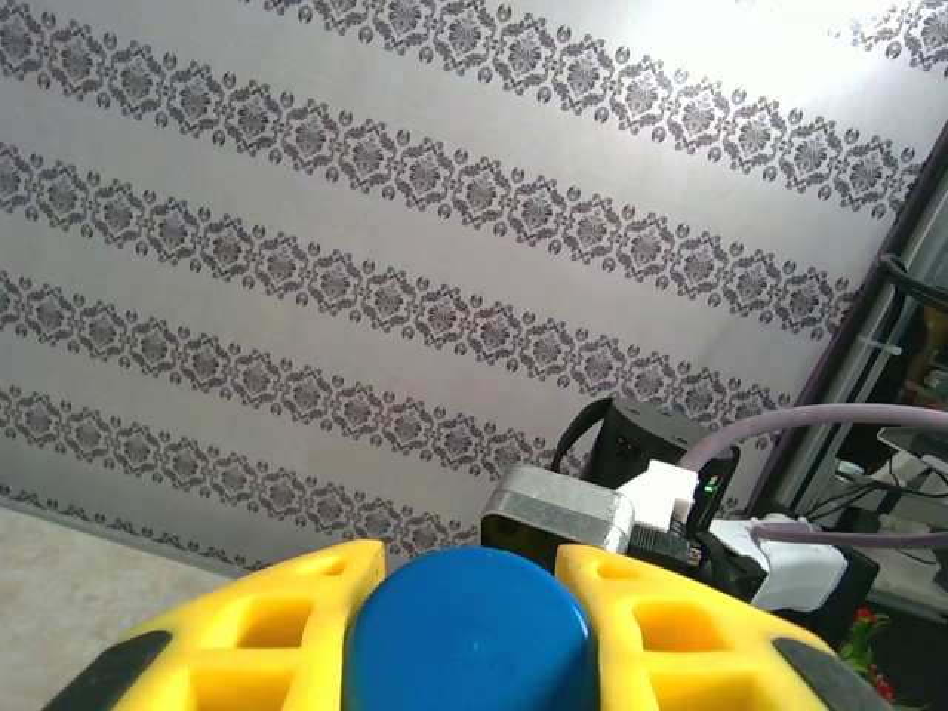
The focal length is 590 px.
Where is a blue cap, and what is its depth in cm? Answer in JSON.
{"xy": [471, 628], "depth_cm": 6.8}
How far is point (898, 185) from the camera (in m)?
0.570
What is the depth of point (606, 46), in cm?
54.2
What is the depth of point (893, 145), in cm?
56.1
